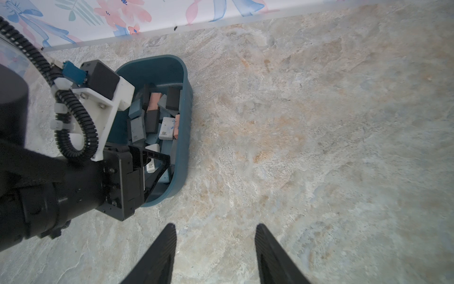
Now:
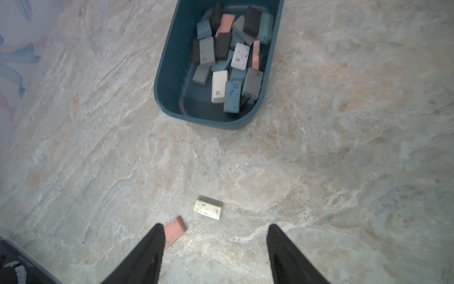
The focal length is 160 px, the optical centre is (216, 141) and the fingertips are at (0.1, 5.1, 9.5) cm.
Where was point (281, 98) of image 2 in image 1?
[207, 158]
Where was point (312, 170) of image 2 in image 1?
[241, 223]
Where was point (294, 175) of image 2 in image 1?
[227, 231]
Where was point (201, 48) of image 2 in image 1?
[132, 128]
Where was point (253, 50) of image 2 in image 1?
[175, 124]
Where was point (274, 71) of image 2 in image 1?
[199, 135]
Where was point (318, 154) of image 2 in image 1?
[244, 207]
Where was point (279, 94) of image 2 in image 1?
[206, 155]
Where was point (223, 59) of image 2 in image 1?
[154, 133]
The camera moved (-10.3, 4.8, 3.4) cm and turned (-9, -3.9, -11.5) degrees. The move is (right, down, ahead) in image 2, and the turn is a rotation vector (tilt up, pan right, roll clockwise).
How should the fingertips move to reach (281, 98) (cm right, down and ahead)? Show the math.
In image 1: (207, 158)
Lens distortion: small
Without the rotation = (207, 158) rotated by (9, 3.9, 11.5) degrees = (217, 132)
Disparity in x = 217 - 281 = -64 px
Pixels from centre = 217 - 216 = 1 px
Depth = (focal length * move right - pixels from centre * move ahead) / disparity = (160 * (-10.3) - 1 * 3.4) / (-64) = (-1648 - 3.4) / (-64) = -1651.4 / (-64) = 25.8 cm
Right of the camera ≈ 10.4 cm
Down from the camera ≈ -6.6 cm
From the fingertips = (right, down, depth) - fingertips = (10.4, -6.6, 25.8) - (0.1, 5.1, 9.5) = (10.3, -11.7, 16.3) cm
Between the fingers? no
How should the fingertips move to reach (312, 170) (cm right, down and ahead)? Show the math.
In image 1: (241, 223)
Lens distortion: small
Without the rotation = (241, 223) rotated by (9, 3.9, 11.5) degrees = (237, 198)
Disparity in x = 237 - 312 = -75 px
Pixels from centre = 237 - 216 = 21 px
Depth = (focal length * move right - pixels from centre * move ahead) / disparity = (160 * (-10.3) - 21 * 3.4) / (-75) = (-1648 - 71.4) / (-75) = -1719.4 / (-75) = 22.9 cm
Right of the camera ≈ 13.8 cm
Down from the camera ≈ 3.9 cm
From the fingertips = (right, down, depth) - fingertips = (13.8, 3.9, 22.9) - (0.1, 5.1, 9.5) = (13.7, -1.2, 13.4) cm
Between the fingers? no
